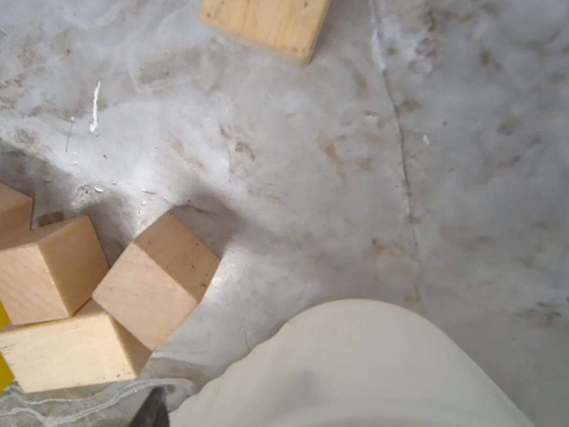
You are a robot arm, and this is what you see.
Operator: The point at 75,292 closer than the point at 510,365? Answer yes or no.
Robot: yes
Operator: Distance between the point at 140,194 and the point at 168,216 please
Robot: 15 mm
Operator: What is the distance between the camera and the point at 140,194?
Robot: 127 mm
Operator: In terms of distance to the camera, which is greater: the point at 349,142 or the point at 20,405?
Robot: the point at 20,405
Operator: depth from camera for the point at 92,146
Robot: 122 mm
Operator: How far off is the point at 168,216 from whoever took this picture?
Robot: 125 mm
